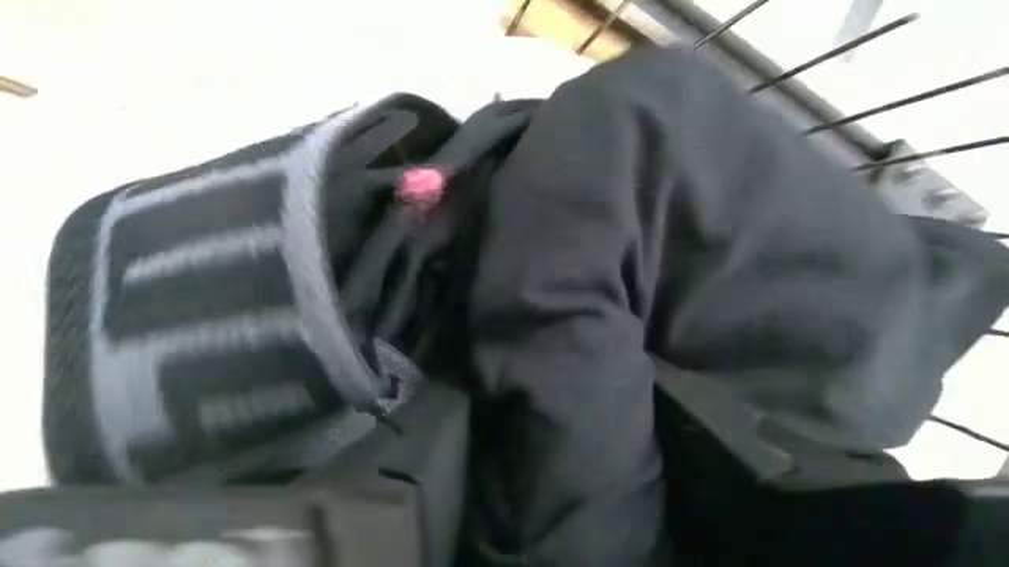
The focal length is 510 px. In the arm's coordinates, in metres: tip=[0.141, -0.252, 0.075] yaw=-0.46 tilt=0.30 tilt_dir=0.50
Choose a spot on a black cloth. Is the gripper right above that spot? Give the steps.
Black cloth: at (662, 270)
Where the gripper would land: (564, 370)
Gap right in the image ~ 0.018 m
Gap up in the image ~ 0.021 m
Image right, in the arm's axes = (cos(yaw), sin(yaw)) = (cos(-0.46), sin(-0.46)) = (0.896, -0.444)
Image up, in the arm's axes = (-sin(yaw), cos(yaw)) = (0.444, 0.896)
Move = gap right * image right + gap up * image up = 0.018 * (0.896, -0.444) + 0.021 * (0.444, 0.896) = (0.025, 0.011) m
Goal = tip + move = (0.141, -0.252) + (0.025, 0.011) = (0.166, -0.241) m
Distance to move = sqrt(0.025**2 + 0.011**2) = 0.027 m
Lined up (within 0.02 m)? 0.027 >= 0.02, so no
